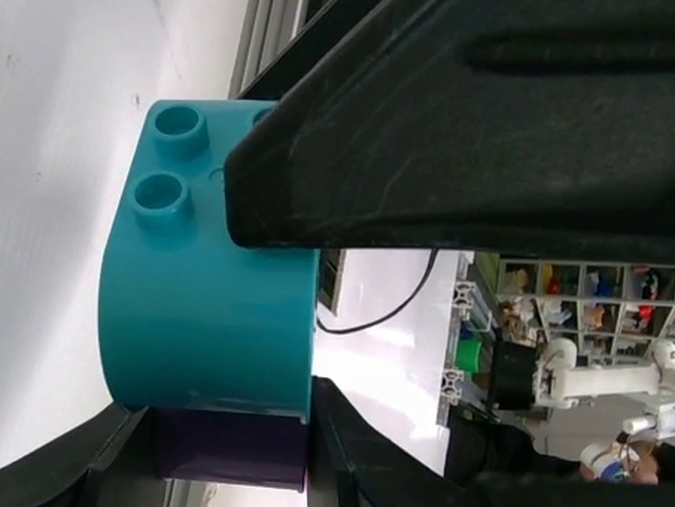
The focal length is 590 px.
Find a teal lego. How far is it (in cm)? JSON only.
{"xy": [206, 318], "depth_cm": 8.6}
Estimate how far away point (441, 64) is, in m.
0.068
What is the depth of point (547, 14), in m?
0.065
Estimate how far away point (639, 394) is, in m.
0.958
